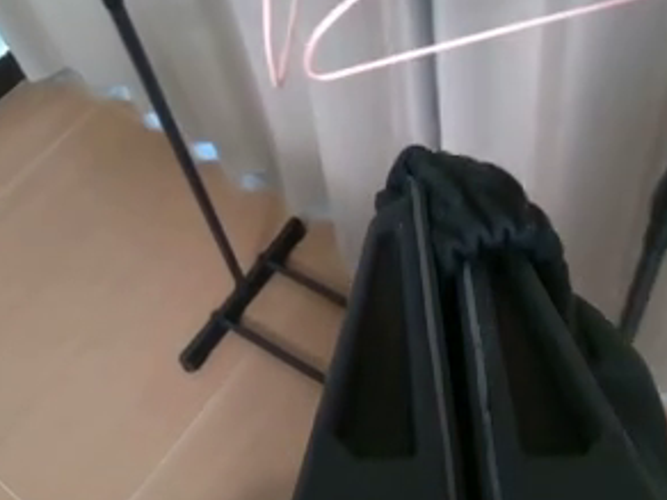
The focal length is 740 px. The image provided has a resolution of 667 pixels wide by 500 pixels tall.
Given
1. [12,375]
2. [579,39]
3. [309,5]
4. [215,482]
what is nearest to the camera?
[579,39]

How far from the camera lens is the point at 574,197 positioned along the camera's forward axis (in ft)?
3.31

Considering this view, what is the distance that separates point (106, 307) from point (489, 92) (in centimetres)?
105.1

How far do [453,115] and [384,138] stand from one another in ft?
0.94

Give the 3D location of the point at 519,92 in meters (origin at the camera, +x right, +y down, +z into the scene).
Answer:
(0.247, -0.208, 0.974)

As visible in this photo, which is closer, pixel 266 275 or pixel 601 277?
pixel 601 277

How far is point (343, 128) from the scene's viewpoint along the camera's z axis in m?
1.27

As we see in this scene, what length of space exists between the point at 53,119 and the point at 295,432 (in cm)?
115.0

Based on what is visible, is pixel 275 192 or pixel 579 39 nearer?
pixel 579 39

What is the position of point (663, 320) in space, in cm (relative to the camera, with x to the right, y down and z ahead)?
(50.3, 10.8, 110.4)

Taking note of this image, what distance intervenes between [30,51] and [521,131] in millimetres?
1507

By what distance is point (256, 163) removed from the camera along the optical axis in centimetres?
175.3

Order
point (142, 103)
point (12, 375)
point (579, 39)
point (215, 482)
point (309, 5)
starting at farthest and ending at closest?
point (142, 103), point (12, 375), point (215, 482), point (309, 5), point (579, 39)

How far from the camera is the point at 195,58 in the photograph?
4.910 ft

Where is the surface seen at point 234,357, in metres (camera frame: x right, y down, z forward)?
(-0.200, 0.222, 1.556)

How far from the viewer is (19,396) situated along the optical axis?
1599 mm

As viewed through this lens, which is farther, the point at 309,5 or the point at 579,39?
the point at 309,5

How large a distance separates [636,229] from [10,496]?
1.25 m

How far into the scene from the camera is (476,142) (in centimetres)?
105.3

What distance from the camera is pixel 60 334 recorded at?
1.67 m

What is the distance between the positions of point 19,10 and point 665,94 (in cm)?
164.7

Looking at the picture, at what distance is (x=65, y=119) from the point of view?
204.6cm

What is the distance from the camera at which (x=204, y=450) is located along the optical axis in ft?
4.77
